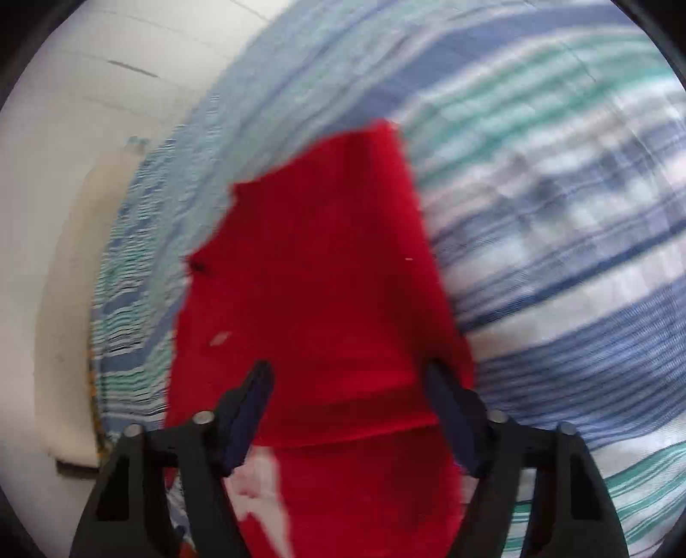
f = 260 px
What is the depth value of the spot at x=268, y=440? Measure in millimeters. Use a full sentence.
Seen from the camera, the spot at x=268, y=440 lies at a depth of 141 millimeters.
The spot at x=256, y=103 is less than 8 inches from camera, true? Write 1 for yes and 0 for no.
0
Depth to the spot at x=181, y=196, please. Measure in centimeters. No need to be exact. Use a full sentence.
The spot at x=181, y=196 sits 49 centimeters from the camera.
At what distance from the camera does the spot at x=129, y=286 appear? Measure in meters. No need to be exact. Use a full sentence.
The spot at x=129, y=286 has a depth from the camera of 0.64 meters.
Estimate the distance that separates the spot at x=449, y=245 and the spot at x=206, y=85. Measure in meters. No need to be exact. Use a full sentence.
The direct distance between the spot at x=449, y=245 and the spot at x=206, y=85 works out to 2.12 meters.
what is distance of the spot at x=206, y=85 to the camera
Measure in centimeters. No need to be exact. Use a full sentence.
From the viewpoint of this photo, the spot at x=206, y=85 is 124 centimeters away.
